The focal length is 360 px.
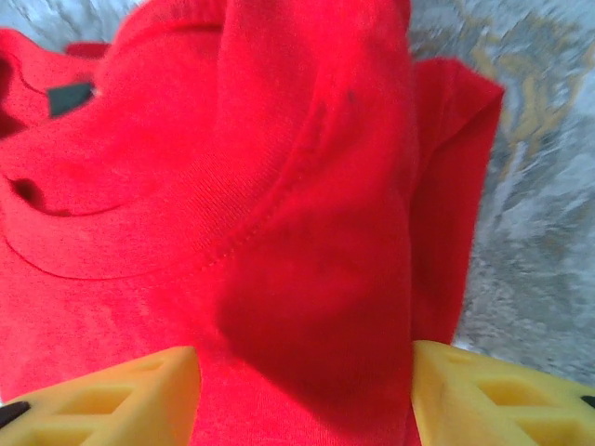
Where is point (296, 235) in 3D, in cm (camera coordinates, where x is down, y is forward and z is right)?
(0.3, 8.7, -0.1)

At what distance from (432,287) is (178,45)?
0.311 feet

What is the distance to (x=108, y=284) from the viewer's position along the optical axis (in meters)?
0.105

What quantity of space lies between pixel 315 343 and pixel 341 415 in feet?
0.067

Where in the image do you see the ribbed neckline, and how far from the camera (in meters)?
[187,245], 0.095 meters

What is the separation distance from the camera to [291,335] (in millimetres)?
90

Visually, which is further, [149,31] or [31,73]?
[31,73]

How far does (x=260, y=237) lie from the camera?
0.089 meters

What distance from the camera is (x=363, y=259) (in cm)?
8.3

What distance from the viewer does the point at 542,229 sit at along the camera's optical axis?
0.090 m

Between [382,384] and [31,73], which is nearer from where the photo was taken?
[382,384]

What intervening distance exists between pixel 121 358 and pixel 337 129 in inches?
3.75

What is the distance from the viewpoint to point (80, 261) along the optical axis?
10.9 centimetres

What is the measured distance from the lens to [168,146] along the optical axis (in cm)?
10.1

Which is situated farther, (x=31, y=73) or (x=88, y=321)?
(x=31, y=73)

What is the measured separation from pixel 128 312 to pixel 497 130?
11.3 centimetres

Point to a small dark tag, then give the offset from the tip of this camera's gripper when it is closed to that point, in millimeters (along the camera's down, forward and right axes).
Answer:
(70, 96), offset (-78, 26, -77)

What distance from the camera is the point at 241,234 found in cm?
9.0

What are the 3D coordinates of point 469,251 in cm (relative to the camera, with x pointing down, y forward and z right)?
(0.7, 9.5, 4.5)
